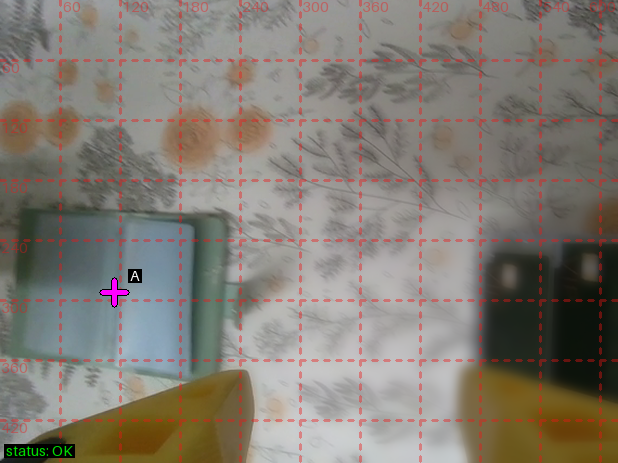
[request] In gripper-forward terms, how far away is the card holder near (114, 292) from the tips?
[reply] Roughly 169 mm.
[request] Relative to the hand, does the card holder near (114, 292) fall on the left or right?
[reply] Left.
